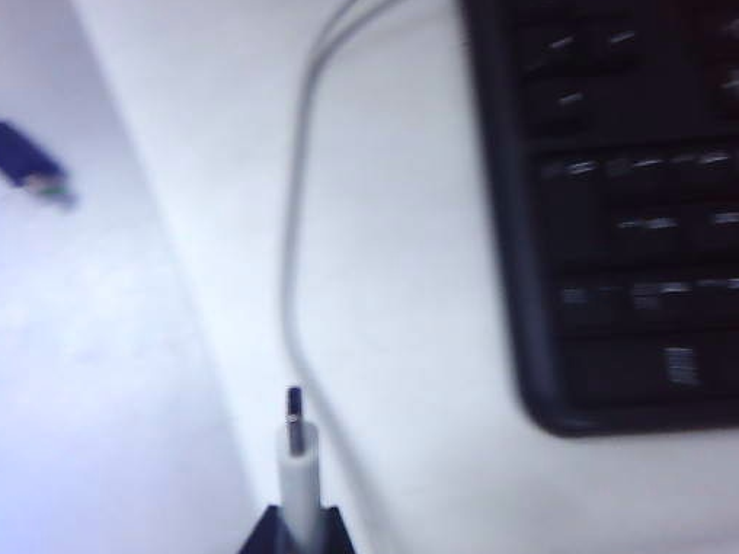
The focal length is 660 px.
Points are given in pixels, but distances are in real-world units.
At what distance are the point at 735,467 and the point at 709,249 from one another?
0.071m

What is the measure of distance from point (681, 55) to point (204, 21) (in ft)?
0.539

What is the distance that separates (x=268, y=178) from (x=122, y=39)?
76 millimetres

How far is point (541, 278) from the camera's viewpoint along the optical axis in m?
0.202

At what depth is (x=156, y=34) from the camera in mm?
240

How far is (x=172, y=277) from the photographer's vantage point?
0.238 metres

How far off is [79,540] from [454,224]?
0.546 ft

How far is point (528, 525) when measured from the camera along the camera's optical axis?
8.09 inches

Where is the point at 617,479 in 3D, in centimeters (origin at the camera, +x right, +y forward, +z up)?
(7.8, 21.0, -6.3)

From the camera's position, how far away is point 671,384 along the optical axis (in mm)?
195

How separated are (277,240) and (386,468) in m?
0.082

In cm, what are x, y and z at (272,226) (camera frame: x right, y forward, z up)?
(-3.3, 22.4, 1.7)

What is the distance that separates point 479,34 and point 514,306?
0.299 feet

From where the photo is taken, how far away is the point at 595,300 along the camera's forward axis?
0.200 metres

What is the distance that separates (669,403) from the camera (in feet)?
0.637

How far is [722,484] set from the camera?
211 millimetres

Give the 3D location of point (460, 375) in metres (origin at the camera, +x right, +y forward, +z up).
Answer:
(0.029, 0.215, -0.032)

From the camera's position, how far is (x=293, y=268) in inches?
8.69
